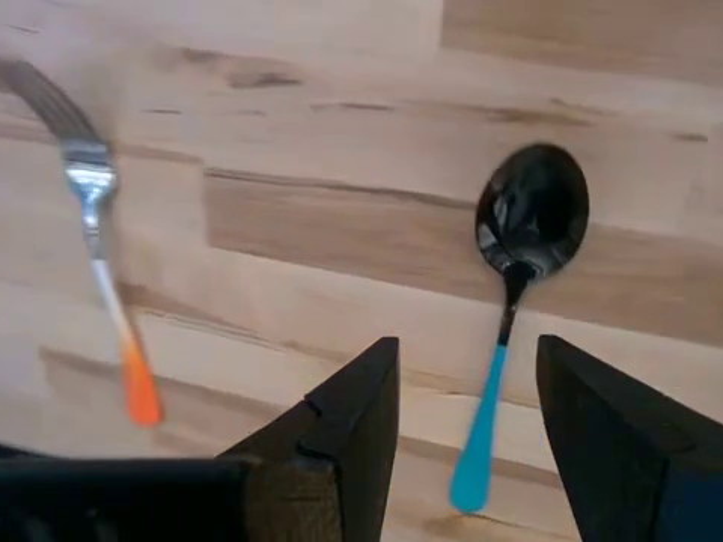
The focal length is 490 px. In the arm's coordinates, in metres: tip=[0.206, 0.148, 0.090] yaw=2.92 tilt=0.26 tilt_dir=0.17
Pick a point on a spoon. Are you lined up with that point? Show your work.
Spoon: pixel (533, 202)
Going straight down, the gripper lands at: (512, 215)
Gap right in the image: about 0.008 m
Gap up in the image: about 0.006 m
Image right, in the arm's axes = (cos(yaw), sin(yaw)) = (cos(2.92), sin(2.92)) = (-0.976, 0.220)
Image up, in the arm's axes = (-sin(yaw), cos(yaw)) = (-0.220, -0.976)
Move = gap right * image right + gap up * image up = 0.008 * (-0.976, 0.220) + 0.006 * (-0.220, -0.976) = (-0.009, -0.004) m
New position = tip + move = (0.206, 0.148) + (-0.009, -0.004) = (0.197, 0.144) m
Distance to move = sqrt((-0.009)^2 + (-0.004)^2) = 0.010 m
Lined up (within 0.02 m)? 0.010 < 0.02, so yes
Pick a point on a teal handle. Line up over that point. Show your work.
Teal handle: pixel (470, 476)
Going straight down, the gripper lands at: (512, 215)
Gap right in the image: about -0.010 m
Gap up in the image: about -0.151 m
Image right, in the arm's axes = (cos(yaw), sin(yaw)) = (cos(2.92), sin(2.92)) = (-0.976, 0.220)
Image up, in the arm's axes = (-sin(yaw), cos(yaw)) = (-0.220, -0.976)
Move = gap right * image right + gap up * image up = -0.010 * (-0.976, 0.220) + (-0.151) * (-0.220, -0.976) = (0.043, 0.145) m
New position = tip + move = (0.206, 0.148) + (0.043, 0.145) = (0.249, 0.293) m
Distance to move = sqrt(0.043^2 + 0.145^2) = 0.151 m
Lined up before moving (within 0.02 m)? 0.151 >= 0.02, so no
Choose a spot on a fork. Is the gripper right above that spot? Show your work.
Fork: pixel (85, 152)
Going straight down, the gripper lands at: (512, 215)
Gap right in the image: about -0.203 m
Gap up in the image: about 0.014 m
Image right, in the arm's axes = (cos(yaw), sin(yaw)) = (cos(2.92), sin(2.92)) = (-0.976, 0.220)
Image up, in the arm's axes = (-sin(yaw), cos(yaw)) = (-0.220, -0.976)
Move = gap right * image right + gap up * image up = -0.203 * (-0.976, 0.220) + 0.014 * (-0.220, -0.976) = (0.195, -0.058) m
New position = tip + move = (0.206, 0.148) + (0.195, -0.058) = (0.401, 0.090) m
Distance to move = sqrt(0.195^2 + (-0.058)^2) = 0.203 m
Lined up (within 0.02 m)? 0.203 >= 0.02, so no
